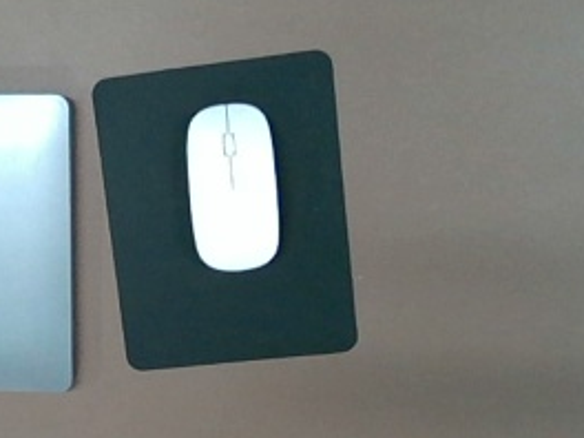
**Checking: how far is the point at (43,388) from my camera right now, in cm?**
59.7

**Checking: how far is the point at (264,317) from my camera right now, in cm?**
60.9

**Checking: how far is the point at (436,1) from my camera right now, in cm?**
59.6

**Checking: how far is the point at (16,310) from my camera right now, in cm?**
58.8

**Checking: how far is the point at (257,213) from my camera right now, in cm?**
58.4

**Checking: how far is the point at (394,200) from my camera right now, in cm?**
60.7

